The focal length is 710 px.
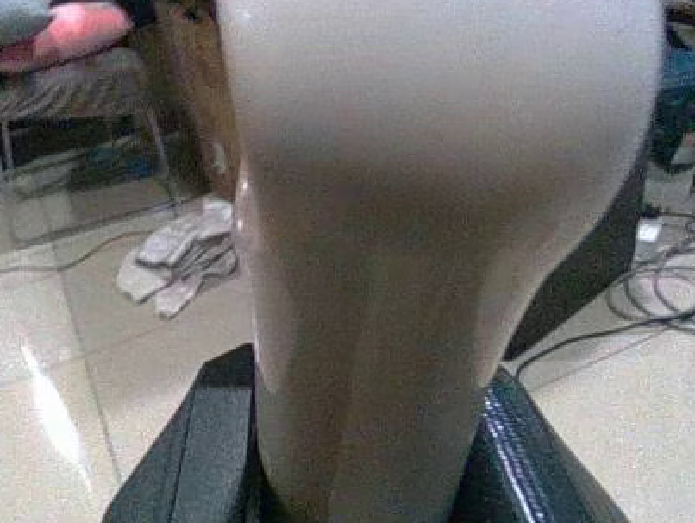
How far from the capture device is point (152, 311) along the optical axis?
1.319m

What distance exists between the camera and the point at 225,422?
67mm

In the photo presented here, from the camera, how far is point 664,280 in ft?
4.117

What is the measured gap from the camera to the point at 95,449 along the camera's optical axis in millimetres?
1031

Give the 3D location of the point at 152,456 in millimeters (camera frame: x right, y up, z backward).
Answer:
(-19, -19, -66)

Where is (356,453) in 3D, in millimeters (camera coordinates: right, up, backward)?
(1, -16, -59)

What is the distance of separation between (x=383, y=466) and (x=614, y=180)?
0.102 feet

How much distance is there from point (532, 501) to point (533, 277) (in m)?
0.020

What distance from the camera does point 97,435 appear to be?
105.5 centimetres

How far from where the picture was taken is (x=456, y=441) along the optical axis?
0.201 feet

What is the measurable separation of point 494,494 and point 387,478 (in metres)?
0.010

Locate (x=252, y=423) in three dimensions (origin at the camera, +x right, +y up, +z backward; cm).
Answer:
(-0.9, -1.6, -6.8)

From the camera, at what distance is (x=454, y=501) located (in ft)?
0.226

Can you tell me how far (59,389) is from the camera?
115.0 centimetres

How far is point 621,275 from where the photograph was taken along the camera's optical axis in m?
1.276
